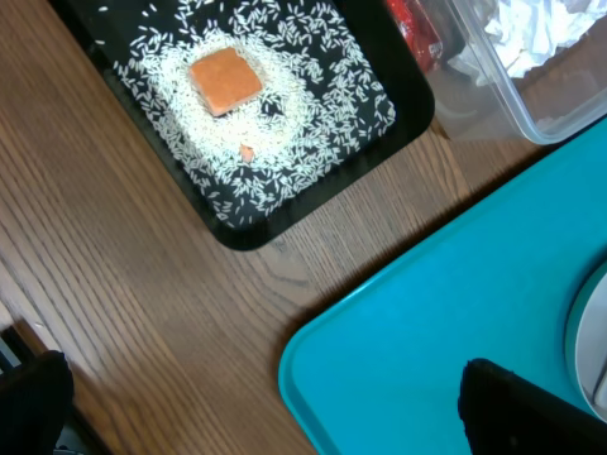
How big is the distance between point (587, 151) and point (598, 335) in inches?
6.82

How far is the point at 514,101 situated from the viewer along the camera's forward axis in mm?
253

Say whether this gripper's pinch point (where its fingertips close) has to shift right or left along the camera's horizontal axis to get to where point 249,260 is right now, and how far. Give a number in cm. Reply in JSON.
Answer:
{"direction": "left", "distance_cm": 3.4}

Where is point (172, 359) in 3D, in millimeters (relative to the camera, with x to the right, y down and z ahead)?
(-103, 104, 314)

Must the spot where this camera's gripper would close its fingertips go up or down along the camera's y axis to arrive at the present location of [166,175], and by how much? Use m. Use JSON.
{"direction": "up", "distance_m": 0.073}

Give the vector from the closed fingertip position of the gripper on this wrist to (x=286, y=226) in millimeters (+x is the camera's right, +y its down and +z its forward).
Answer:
(-4, -35, 220)

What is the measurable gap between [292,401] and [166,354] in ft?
0.360

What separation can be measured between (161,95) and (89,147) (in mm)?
64

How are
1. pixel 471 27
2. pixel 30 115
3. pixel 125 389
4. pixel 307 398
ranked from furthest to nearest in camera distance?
pixel 307 398, pixel 125 389, pixel 30 115, pixel 471 27

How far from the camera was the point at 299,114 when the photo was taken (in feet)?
1.038

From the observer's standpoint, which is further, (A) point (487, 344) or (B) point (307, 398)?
(A) point (487, 344)

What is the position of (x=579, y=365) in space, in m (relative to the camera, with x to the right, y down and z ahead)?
(0.258, 0.130, 0.407)

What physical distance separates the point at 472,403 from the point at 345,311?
10.01 inches

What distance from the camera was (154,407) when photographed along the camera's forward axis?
31.3 cm

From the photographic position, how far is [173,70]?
0.289 meters

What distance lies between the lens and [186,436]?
1.059 feet

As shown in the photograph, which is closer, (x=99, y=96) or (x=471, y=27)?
(x=471, y=27)

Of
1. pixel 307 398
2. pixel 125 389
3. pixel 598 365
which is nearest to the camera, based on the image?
pixel 125 389

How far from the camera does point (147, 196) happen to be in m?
0.297

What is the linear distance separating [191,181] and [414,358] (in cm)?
24.3

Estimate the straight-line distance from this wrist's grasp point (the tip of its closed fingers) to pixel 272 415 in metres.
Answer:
0.275

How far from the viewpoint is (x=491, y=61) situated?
0.248m

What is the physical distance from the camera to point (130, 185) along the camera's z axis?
29.3 cm

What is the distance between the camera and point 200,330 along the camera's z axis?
1.041 feet

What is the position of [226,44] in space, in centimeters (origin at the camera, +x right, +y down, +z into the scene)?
(-5.6, -13.4, 29.6)

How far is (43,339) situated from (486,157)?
386 millimetres

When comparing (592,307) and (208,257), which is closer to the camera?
(208,257)
